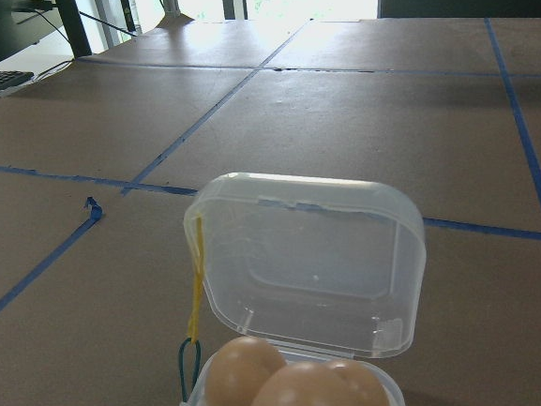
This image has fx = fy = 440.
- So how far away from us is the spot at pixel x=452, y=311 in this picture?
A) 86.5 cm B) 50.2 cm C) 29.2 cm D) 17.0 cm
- C) 29.2 cm
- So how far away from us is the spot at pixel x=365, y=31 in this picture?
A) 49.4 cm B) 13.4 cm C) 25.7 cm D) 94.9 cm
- D) 94.9 cm
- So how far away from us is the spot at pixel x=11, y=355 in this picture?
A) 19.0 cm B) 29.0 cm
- B) 29.0 cm
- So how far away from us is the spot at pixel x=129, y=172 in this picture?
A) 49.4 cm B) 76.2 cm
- A) 49.4 cm
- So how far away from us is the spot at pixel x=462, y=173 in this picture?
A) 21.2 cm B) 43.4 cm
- B) 43.4 cm
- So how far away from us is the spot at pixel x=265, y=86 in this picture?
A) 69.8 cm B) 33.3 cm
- A) 69.8 cm
